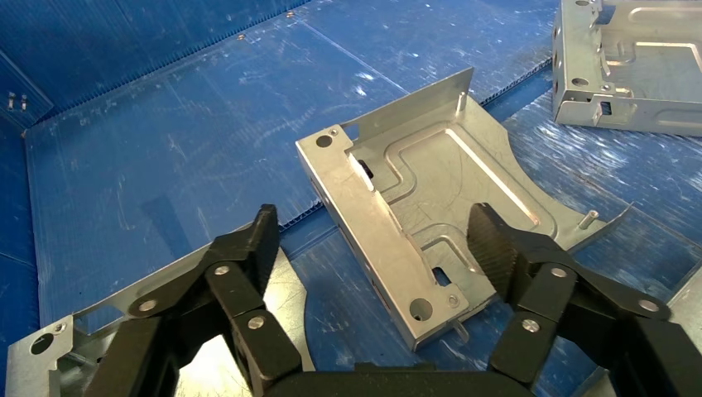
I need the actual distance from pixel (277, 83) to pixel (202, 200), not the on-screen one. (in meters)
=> 0.116
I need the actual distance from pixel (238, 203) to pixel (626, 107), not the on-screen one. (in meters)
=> 0.220
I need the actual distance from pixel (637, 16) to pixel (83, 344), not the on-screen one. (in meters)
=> 0.393
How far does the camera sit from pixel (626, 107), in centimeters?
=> 19.3
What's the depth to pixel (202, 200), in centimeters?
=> 21.2
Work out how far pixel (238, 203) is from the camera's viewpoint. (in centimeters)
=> 20.7
